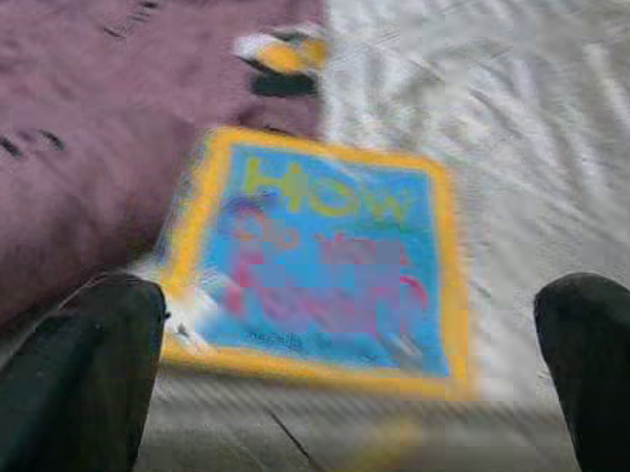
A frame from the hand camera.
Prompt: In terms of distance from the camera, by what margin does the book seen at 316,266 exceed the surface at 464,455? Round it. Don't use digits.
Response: two inches

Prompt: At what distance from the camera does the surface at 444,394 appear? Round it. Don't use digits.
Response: ten inches

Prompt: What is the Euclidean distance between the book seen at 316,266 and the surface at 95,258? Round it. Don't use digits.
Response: five inches

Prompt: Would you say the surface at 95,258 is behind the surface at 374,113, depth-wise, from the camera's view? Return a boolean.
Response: false

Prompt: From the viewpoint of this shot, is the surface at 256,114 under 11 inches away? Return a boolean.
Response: false

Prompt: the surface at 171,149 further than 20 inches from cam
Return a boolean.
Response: false

